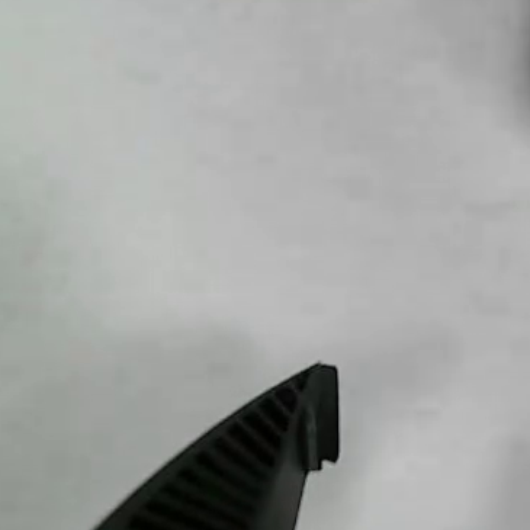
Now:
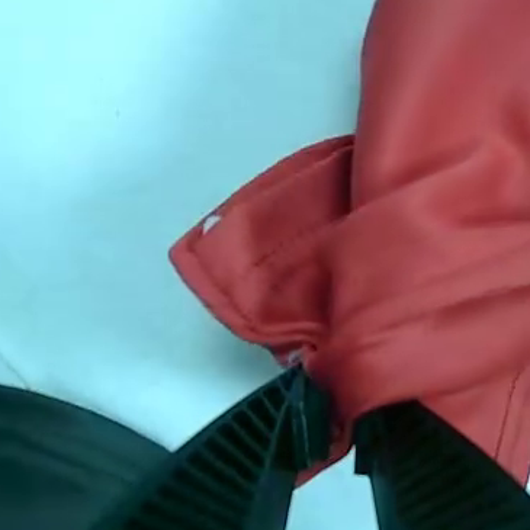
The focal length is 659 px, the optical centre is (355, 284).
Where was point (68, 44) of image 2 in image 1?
out of view
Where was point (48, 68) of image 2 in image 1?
out of view
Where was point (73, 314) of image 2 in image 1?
out of view
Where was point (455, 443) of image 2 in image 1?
on the gripper
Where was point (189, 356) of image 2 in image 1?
out of view
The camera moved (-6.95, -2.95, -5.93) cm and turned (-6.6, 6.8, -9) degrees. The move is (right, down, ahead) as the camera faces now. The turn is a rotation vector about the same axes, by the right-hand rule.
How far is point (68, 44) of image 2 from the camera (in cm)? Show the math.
Same point in image 1: out of view, so can't triangulate
Estimated depth ≈ 18.2 cm
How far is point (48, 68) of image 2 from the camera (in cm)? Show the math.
Same point in image 1: out of view, so can't triangulate
Estimated depth ≈ 18.5 cm
